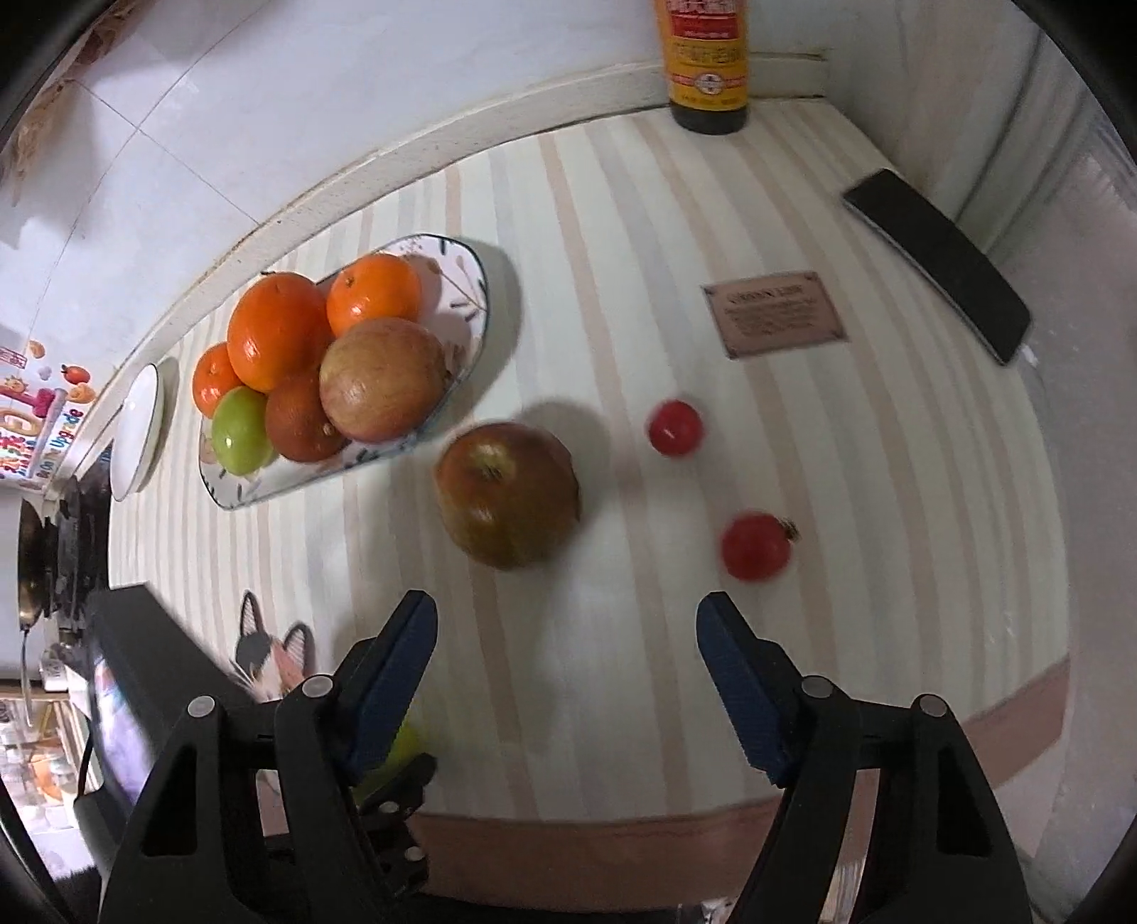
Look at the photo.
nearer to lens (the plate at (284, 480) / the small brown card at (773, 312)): The small brown card
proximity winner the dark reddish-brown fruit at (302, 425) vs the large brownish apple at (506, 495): The large brownish apple
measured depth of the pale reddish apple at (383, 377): 18.4 centimetres
